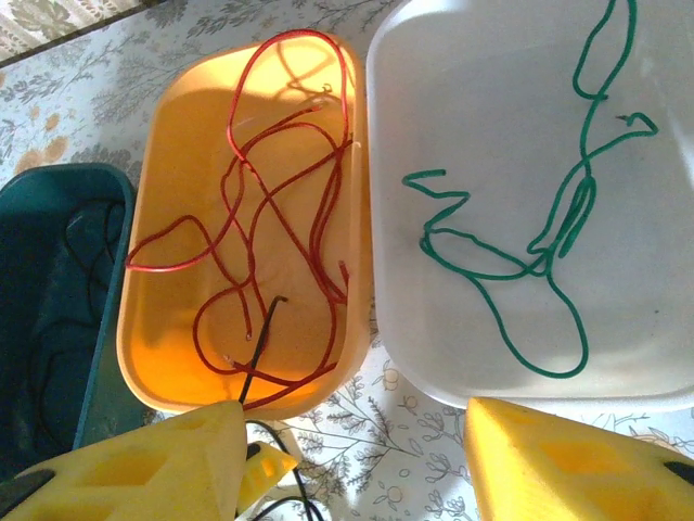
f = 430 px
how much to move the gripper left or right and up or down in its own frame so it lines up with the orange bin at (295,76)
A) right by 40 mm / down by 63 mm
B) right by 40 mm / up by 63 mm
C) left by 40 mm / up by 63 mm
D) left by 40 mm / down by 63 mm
C

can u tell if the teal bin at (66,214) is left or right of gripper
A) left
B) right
A

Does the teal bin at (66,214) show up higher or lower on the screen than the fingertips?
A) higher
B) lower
A

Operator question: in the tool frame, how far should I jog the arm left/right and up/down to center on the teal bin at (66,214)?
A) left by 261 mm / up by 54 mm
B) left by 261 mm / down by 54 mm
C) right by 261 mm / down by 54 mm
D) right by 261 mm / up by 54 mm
B

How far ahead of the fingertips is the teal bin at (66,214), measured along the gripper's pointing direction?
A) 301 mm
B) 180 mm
A

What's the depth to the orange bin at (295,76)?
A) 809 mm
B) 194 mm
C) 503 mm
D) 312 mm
D

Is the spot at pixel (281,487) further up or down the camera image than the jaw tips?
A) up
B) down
B

